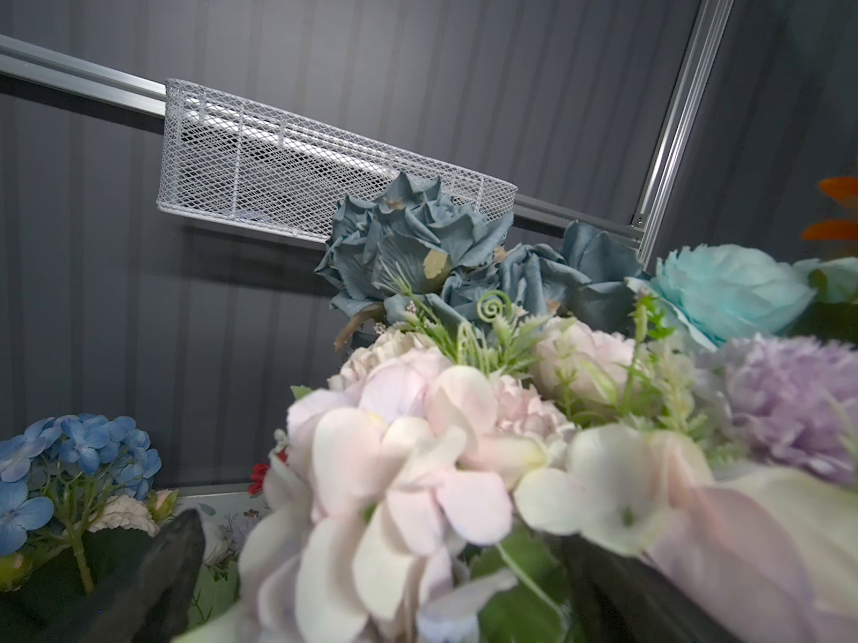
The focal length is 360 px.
Operator: What's the approach-axis offset to the lilac bloom at <14, 514> from the fingertips?
Robot: I'd say 0.125 m.
Operator: Tell me whether the lilac bloom at <14, 514> sits left of the fingers.
Robot: Yep
